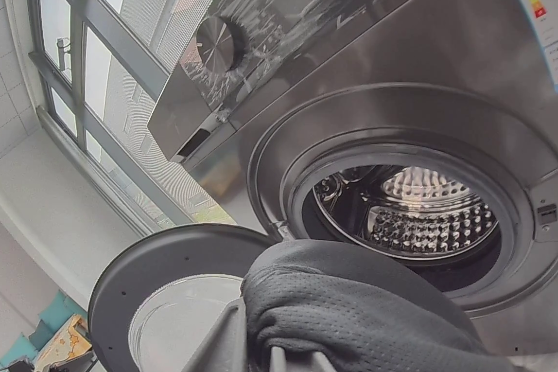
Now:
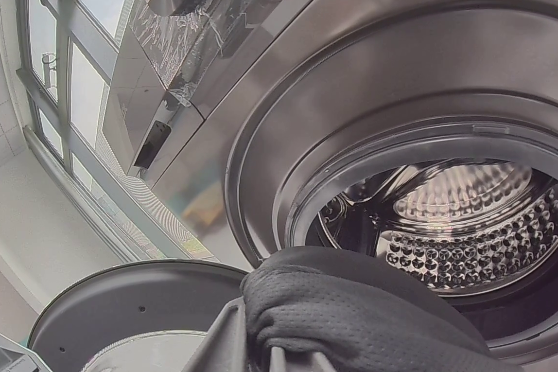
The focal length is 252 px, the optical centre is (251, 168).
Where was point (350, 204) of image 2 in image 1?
[345, 182]
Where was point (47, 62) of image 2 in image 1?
[61, 47]
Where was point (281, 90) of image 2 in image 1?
[287, 119]
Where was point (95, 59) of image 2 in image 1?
[110, 43]
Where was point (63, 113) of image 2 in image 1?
[77, 93]
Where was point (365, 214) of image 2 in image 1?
[357, 191]
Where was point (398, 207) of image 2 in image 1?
[386, 186]
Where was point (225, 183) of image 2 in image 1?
[248, 169]
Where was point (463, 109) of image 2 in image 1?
[392, 137]
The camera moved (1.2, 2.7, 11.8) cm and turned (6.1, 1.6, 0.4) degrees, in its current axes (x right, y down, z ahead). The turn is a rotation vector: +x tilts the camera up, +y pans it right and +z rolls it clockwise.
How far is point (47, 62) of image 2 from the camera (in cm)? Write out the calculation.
In image 1: (61, 47)
Lens distortion: too large to triangulate
Depth by eye ≈ 159.8 cm
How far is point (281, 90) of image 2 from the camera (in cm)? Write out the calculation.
In image 1: (287, 119)
Lens distortion: small
Corrected for the turn = (287, 119) rotated by (-6.1, -1.6, -0.4) degrees = (279, 146)
Disparity in y = 146 - 90 = 56 px
Pixels from centre = 146 - 168 = -22 px
Depth = (focal length · move down - pixels from centre · move ahead) / disparity = (252 · 2.7 - (-22) · 11.8) / 56 = (680.4 - (-259.6)) / 56 = 940 / 56 = 16.8 cm
